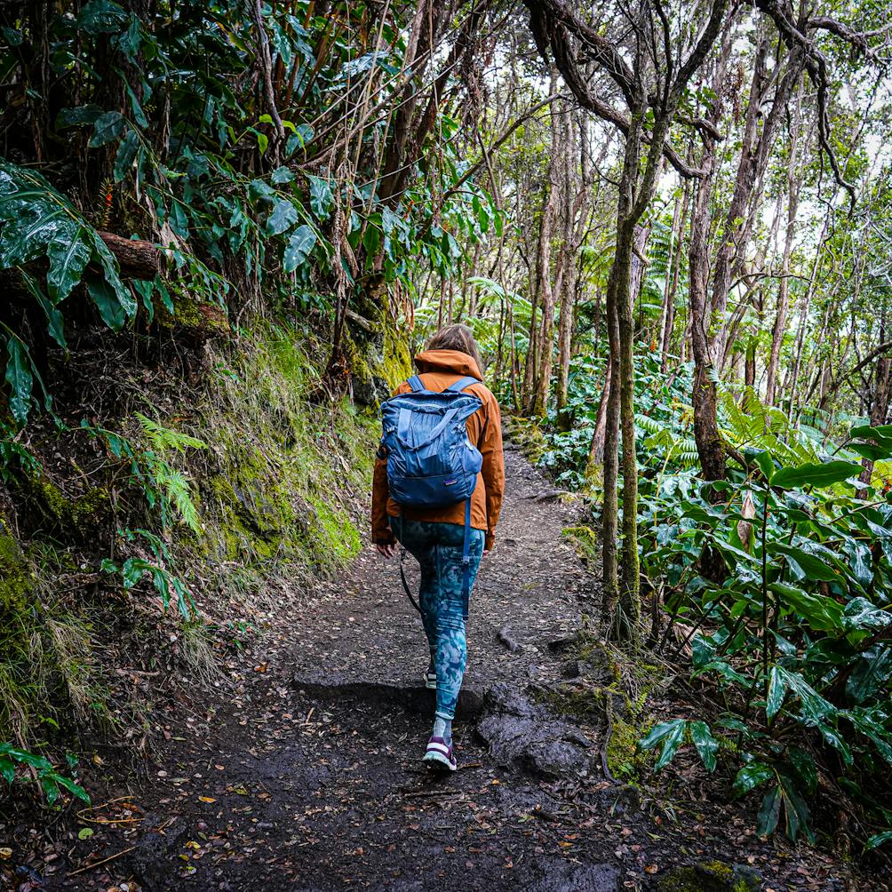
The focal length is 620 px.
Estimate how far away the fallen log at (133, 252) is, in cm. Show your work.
Opposite edges: (101, 239), (160, 252)
Physical size ≈ 29.8 cm
Size in the image = √((160 - 101)² + (252 - 239)²) = 60 px
Distance from the camera = focal length × physical size / size in the image = 620 × 29.8 / 60 = 307.9 cm
